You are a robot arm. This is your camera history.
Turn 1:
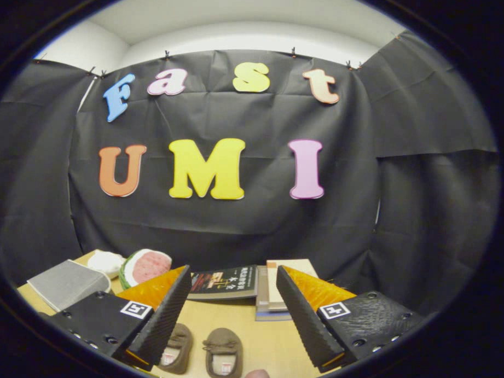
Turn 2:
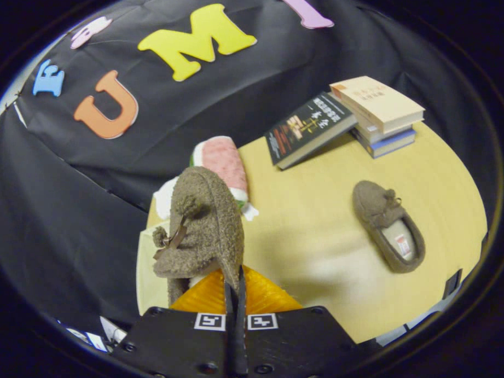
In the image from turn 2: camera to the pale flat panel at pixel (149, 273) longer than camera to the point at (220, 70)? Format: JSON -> {"value": false}
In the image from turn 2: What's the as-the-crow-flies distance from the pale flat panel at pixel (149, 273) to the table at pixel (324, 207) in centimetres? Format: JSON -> {"value_cm": 45.9}
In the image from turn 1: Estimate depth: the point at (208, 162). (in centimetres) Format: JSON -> {"value_cm": 78.1}
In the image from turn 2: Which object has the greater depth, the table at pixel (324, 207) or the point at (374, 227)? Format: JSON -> {"value": "table at pixel (324, 207)"}
